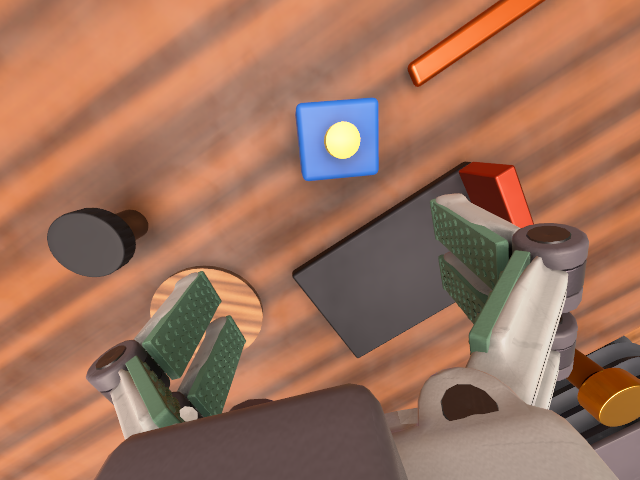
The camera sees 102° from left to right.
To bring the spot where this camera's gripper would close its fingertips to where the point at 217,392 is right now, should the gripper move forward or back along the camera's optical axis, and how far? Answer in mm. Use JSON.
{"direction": "back", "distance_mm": 19}

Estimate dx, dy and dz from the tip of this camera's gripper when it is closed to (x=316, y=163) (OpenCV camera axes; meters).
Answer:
(-0.006, -0.072, 0.044)

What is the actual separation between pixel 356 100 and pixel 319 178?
2.15 inches

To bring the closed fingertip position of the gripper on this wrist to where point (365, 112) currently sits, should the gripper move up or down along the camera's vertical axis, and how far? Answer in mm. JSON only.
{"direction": "up", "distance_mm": 103}

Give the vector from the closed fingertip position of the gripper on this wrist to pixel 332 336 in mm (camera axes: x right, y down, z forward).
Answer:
(10, 81, 138)

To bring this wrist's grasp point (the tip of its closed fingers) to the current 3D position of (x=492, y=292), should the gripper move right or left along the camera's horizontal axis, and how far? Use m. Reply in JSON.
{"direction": "right", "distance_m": 0.037}

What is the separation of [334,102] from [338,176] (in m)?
0.047

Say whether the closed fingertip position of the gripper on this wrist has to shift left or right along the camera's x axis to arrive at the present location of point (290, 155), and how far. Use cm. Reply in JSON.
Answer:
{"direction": "left", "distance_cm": 2.7}

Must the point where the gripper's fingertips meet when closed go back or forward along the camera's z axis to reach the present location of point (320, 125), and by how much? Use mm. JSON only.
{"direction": "forward", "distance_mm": 37}

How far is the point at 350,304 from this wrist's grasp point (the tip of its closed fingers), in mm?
123

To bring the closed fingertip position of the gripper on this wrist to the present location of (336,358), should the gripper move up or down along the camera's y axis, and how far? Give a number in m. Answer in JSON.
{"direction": "down", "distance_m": 0.108}

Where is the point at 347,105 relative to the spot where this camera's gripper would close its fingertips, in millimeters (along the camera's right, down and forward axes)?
(14, -107, 34)

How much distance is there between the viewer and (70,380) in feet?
0.851

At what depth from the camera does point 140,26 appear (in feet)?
0.566

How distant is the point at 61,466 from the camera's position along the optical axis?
0.973 ft

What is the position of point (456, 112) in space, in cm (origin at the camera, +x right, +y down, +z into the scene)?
(11.0, -10.2, 21.0)

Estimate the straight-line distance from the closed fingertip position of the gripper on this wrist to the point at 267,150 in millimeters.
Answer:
123

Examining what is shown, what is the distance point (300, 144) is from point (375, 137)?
51mm

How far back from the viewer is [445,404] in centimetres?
4.3

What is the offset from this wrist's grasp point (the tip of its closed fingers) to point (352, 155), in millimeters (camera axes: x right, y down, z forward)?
(19, -78, 45)
